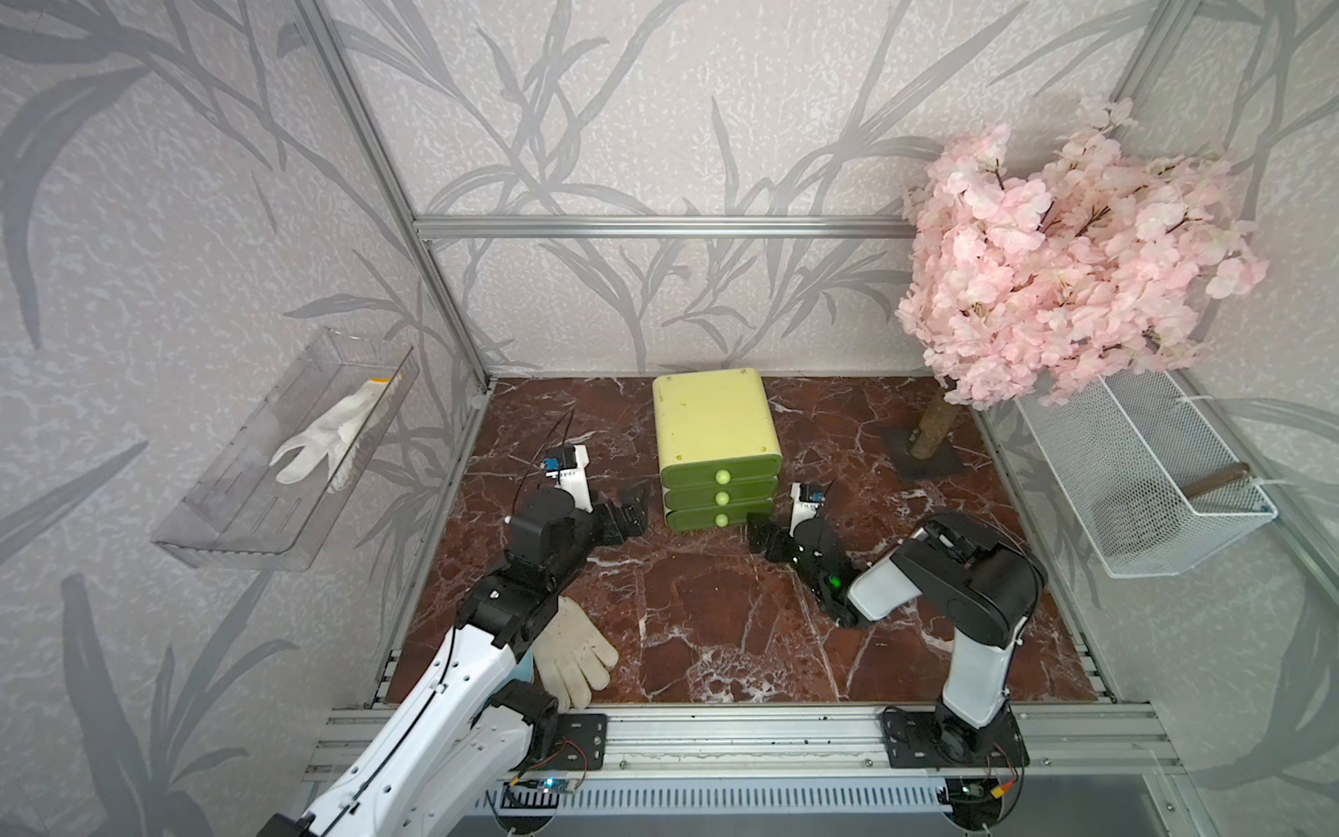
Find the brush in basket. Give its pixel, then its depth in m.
(1135, 522), 0.871 m
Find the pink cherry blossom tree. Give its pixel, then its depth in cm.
(1035, 274), 68.0 cm
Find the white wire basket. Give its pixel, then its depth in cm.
(1135, 462), 65.4 cm
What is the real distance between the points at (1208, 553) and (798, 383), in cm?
75.1
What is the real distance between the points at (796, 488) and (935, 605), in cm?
35.5
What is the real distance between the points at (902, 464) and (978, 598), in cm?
60.5
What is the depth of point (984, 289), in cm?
60.9
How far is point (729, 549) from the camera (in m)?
0.95
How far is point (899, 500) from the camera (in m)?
1.02
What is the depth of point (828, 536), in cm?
74.7
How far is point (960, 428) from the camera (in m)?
1.14
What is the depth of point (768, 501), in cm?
93.4
